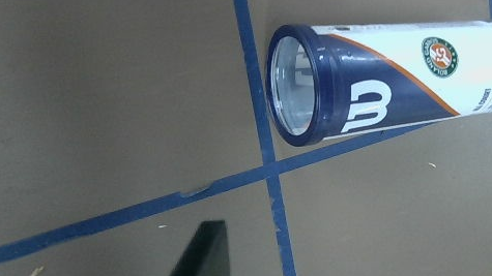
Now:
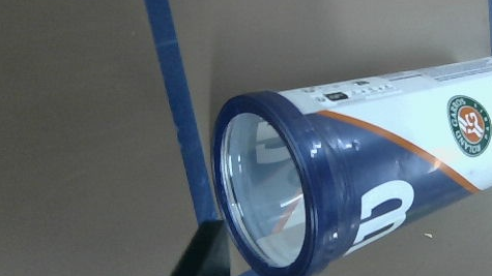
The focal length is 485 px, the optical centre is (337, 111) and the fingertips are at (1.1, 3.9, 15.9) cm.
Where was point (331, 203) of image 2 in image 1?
[329, 86]
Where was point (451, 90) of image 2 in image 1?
[428, 33]
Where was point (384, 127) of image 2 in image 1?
[370, 47]
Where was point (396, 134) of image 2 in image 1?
[378, 52]
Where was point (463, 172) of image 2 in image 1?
[432, 87]
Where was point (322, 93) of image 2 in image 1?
[334, 27]
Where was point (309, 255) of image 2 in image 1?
[313, 124]
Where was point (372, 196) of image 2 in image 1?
[359, 87]
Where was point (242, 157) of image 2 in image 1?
[286, 70]
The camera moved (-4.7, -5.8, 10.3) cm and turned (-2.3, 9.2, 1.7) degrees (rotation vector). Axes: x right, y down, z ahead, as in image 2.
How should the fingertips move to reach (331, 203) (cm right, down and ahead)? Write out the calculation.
Match in image 1: (329, 86)
Lens distortion: small
With the camera's turn undone = (329, 86) rotated by (2.3, -9.2, -1.7) degrees = (249, 67)
Shift in y = 67 - 203 = -136 px
Pixels from centre = 67 - 111 = -44 px
Depth = (focal length × move down - pixels from centre × move ahead) / shift = (485 × (-5.8) - (-44) × 10.3) / (-136) = (-2813 - (-453.2)) / (-136) = -2359.8 / (-136) = 17.4 cm
Right of the camera = (x - centre x) × depth / focal length = (331 - 337) × 17.4 / 485 = -0.2 cm
Down from the camera = (y - centre y) × depth / focal length = (203 - 111) × 17.4 / 485 = 3.3 cm
From the fingertips = (right, down, depth) - fingertips = (-0.2, 3.3, 17.4) - (1.1, 3.9, 15.9) = (-1.3, -0.6, 1.5) cm
Would closing now pinch that exact spot? no
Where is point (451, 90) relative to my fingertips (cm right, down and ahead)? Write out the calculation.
Match in image 1: (428, 33)
Lens distortion: small
With the camera's turn undone = (428, 33) rotated by (2.3, -9.2, -1.7) degrees = (347, 13)
Shift in x = 347 - 451 = -104 px
Pixels from centre = 347 - 337 = 10 px
Depth = (focal length × move right - pixels from centre × move ahead) / shift = (485 × (-4.7) - 10 × 10.3) / (-104) = (-2279.5 - 103) / (-104) = -2382.5 / (-104) = 22.9 cm
Right of the camera = (x - centre x) × depth / focal length = (451 - 337) × 22.9 / 485 = 5.4 cm
Down from the camera = (y - centre y) × depth / focal length = (90 - 111) × 22.9 / 485 = -1.0 cm
From the fingertips = (right, down, depth) - fingertips = (5.4, -1.0, 22.9) - (1.1, 3.9, 15.9) = (4.3, -4.9, 7.0) cm
Would closing now pinch that exact spot? no
